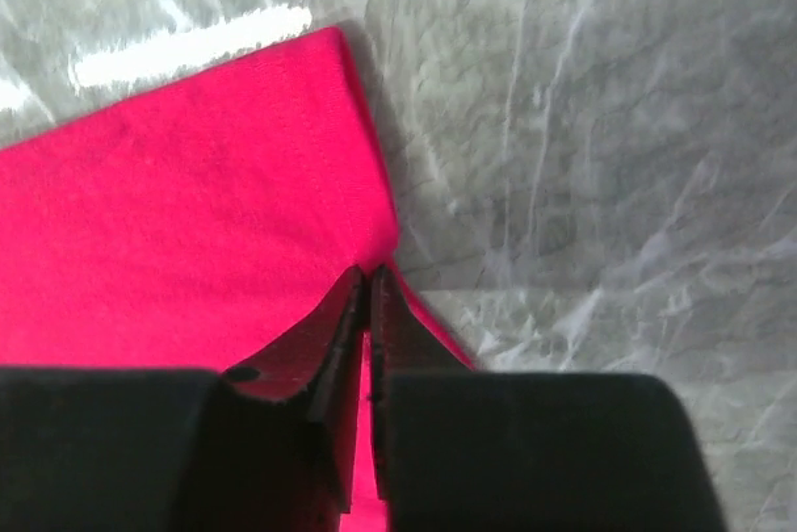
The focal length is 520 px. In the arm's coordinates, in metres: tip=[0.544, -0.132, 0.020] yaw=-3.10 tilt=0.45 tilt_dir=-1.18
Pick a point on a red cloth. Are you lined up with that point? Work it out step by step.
Red cloth: pixel (164, 230)
Where the gripper would land: (370, 273)
Error right in the picture: about -0.062 m
Error up in the picture: about 0.011 m
Picture right, in the arm's axes = (cos(yaw), sin(yaw)) = (cos(-3.10), sin(-3.10)) = (-0.999, -0.042)
Picture up, in the arm's axes = (-sin(yaw), cos(yaw)) = (0.042, -0.999)
Move = error right * picture right + error up * picture up = -0.062 * (-0.999, -0.042) + 0.011 * (0.042, -0.999) = (0.062, -0.008) m
Target = tip + move = (0.544, -0.132) + (0.062, -0.008) = (0.606, -0.140) m
Distance to move = sqrt(0.062^2 + (-0.008)^2) = 0.063 m
Lined up (within 0.02 m)? 0.063 >= 0.02, so no
